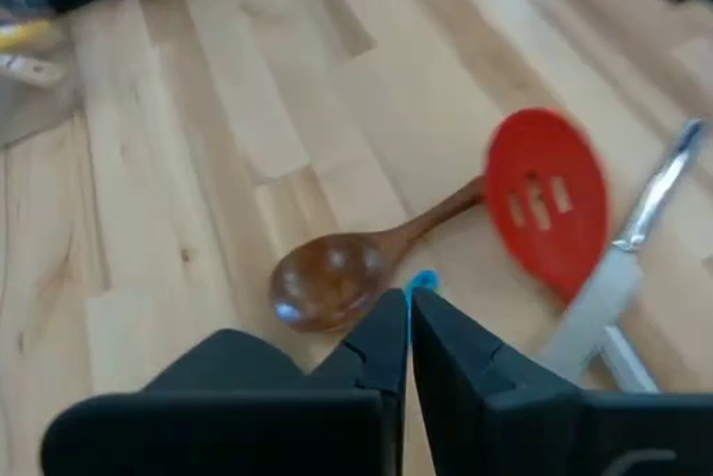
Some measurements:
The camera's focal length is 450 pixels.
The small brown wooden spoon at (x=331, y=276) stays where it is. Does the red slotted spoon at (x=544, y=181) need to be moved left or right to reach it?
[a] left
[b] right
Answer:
[a] left
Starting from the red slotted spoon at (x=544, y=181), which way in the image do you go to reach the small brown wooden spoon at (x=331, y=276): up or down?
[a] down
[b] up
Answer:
[a] down
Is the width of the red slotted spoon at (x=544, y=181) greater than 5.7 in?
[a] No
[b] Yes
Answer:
[a] No
